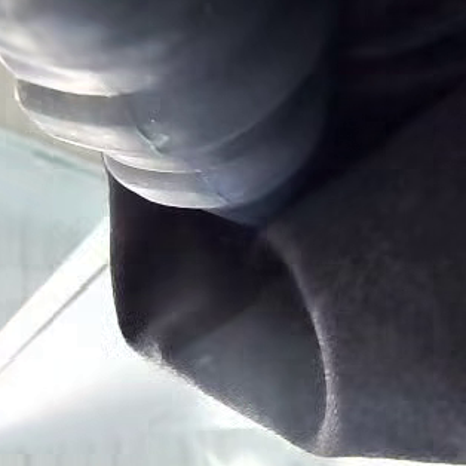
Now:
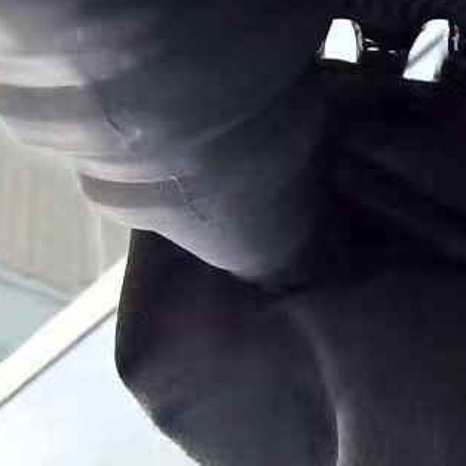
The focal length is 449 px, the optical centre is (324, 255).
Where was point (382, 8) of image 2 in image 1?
moved
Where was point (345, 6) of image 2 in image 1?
moved
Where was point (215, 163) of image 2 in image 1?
moved
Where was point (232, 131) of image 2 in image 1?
on the gripper
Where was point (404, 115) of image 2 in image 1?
moved
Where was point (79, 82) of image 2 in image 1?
on the gripper
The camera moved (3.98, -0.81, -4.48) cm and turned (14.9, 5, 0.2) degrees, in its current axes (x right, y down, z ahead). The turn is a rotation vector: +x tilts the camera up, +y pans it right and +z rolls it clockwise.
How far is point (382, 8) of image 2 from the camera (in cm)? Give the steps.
Match in image 1: it moved, so can't triangulate
Depth ≈ 9.1 cm
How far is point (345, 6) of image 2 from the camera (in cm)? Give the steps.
Match in image 1: it moved, so can't triangulate
Depth ≈ 8.9 cm
